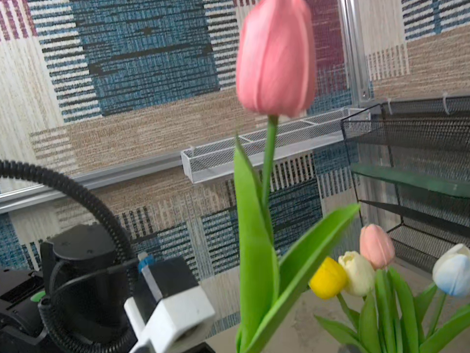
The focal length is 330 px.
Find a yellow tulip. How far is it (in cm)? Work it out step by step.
Location: (331, 277)
Edge pixels: (318, 296), (340, 265)
Size in pixels = sqrt((340 - 318)^2 + (296 - 265)^2) = 38 px
Actual size ≈ 3.5 cm
Distance = focal length * actual size / size in pixels = 330 * 3.5 / 38 = 30.4 cm
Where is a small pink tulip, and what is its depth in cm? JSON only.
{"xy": [376, 247], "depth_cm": 32.2}
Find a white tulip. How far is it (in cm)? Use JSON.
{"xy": [455, 273], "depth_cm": 28.7}
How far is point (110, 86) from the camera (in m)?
0.668
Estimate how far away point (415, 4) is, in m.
0.665
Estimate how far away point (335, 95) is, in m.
0.861
